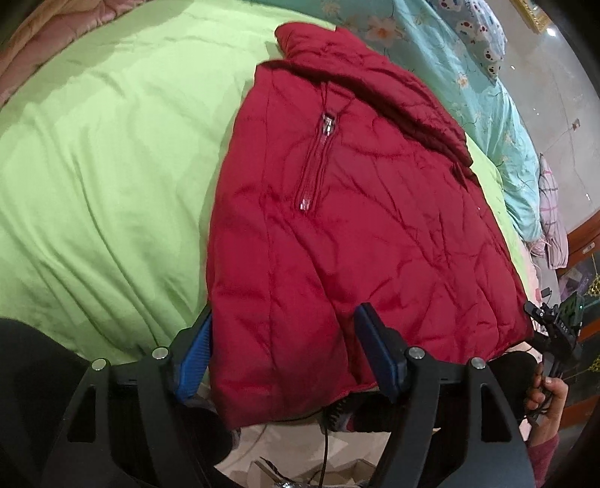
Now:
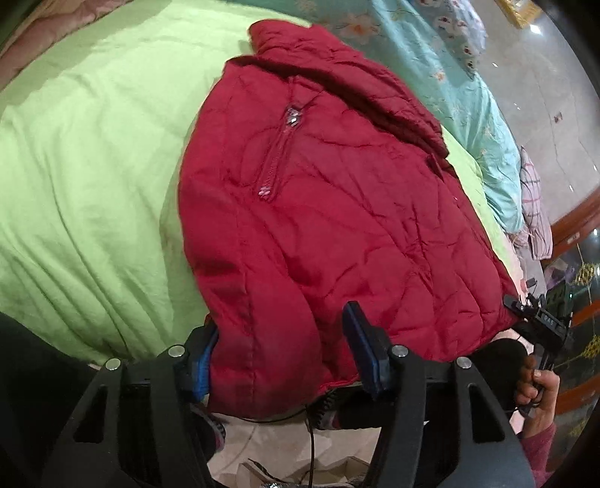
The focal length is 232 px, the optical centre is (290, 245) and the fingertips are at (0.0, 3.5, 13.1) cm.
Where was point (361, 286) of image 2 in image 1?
[392, 299]
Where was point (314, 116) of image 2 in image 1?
[348, 125]
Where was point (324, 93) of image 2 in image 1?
[356, 100]
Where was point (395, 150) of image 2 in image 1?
[422, 159]
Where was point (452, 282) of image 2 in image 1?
[473, 293]
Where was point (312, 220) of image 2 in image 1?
[349, 233]
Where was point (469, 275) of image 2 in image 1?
[489, 286]
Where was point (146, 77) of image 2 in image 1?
[177, 78]
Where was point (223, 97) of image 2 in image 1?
[259, 104]
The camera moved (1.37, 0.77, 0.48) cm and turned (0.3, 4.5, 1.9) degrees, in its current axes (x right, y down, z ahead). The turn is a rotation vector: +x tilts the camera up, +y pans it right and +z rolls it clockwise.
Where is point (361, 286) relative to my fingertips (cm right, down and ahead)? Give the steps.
Match in image 1: (392, 299)
Lens distortion: too large to triangulate
Estimated depth ≈ 13.7 cm
Right of the camera ≈ 4.4 cm
Down from the camera ≈ 2.5 cm
From the fingertips = (right, down, depth) - fingertips = (4.4, 2.5, 13.7) - (0.0, 3.5, 13.1) = (4.4, -1.0, 0.6) cm
If I closed now, would that point be between the fingertips? maybe
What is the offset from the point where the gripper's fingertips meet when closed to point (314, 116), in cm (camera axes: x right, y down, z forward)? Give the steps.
Match in image 1: (348, 125)
Lens distortion: too large to triangulate
Estimated depth ≈ 21.2 cm
Right of the camera ≈ 2.5 cm
Down from the camera ≈ -13.3 cm
From the fingertips = (right, down, depth) - fingertips = (2.5, -13.3, 21.2) - (0.0, 3.5, 13.1) = (2.5, -16.8, 8.1) cm
If I closed now, would that point be between the fingertips? no
